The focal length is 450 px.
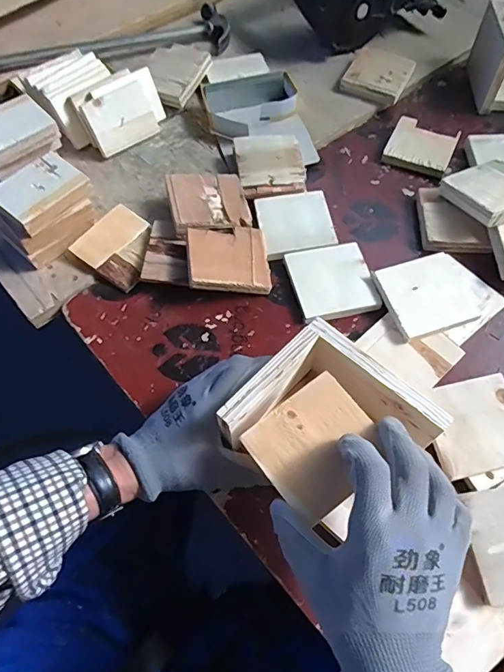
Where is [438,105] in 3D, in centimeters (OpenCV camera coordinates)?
(28.0, -34.2, 69.5)

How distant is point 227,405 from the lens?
0.36 meters

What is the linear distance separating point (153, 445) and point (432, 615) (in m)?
0.24

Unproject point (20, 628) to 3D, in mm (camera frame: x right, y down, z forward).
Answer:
(-241, 306, 449)

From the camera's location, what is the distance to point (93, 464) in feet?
1.18

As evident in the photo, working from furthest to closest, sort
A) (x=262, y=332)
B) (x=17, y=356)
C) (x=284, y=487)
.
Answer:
(x=17, y=356) > (x=262, y=332) > (x=284, y=487)

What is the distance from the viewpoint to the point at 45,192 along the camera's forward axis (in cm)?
51.8

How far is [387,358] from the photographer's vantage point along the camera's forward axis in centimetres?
46.9

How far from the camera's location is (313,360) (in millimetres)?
412

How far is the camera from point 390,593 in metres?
0.25

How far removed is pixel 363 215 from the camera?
0.58 meters

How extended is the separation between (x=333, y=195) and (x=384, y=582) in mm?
476

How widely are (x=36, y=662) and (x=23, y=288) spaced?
0.39 meters

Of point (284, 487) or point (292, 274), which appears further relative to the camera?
point (292, 274)

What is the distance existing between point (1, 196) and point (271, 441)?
0.41m

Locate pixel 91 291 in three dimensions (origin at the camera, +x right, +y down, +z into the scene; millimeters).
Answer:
(-182, -48, 525)

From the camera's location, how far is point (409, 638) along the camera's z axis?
244mm

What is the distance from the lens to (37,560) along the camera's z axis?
0.32 meters

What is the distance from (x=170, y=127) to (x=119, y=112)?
0.07 metres

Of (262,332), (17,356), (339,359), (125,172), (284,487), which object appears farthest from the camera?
(17,356)

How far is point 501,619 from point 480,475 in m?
0.12

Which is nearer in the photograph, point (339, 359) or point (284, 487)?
point (284, 487)

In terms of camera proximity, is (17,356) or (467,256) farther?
(17,356)
